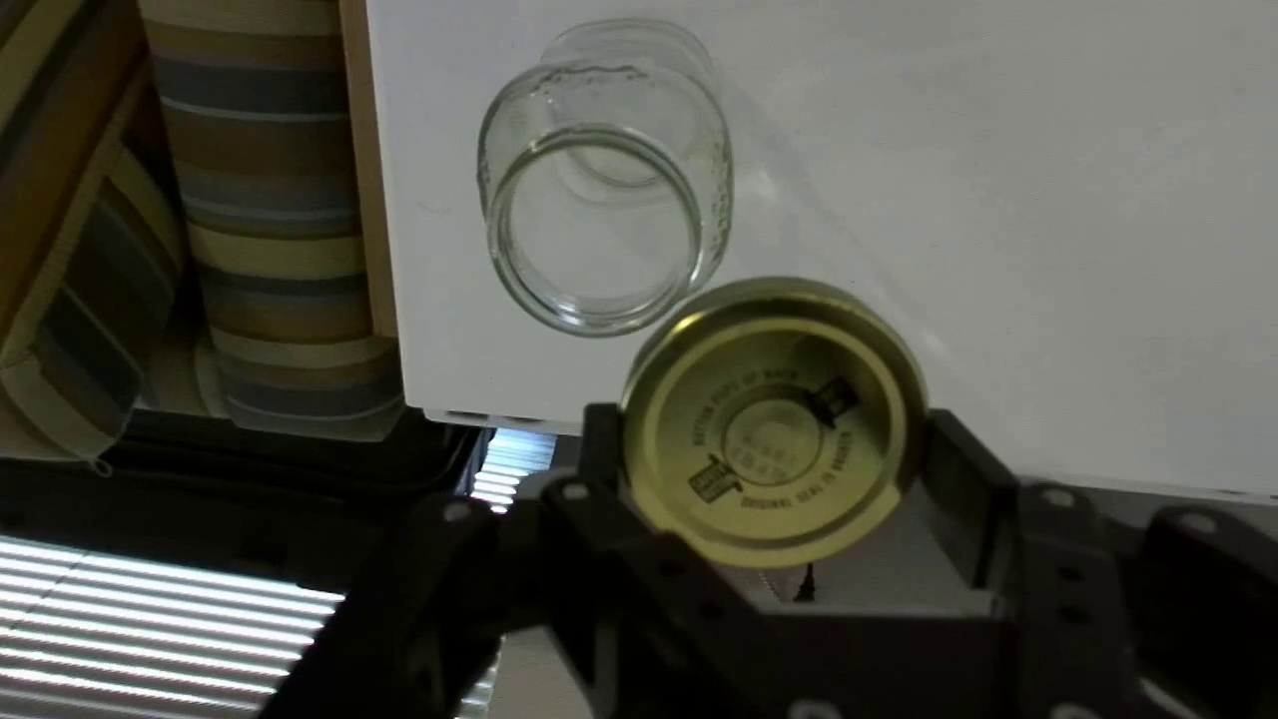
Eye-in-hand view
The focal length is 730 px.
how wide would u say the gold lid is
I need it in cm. 6 cm
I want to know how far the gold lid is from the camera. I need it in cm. 16 cm
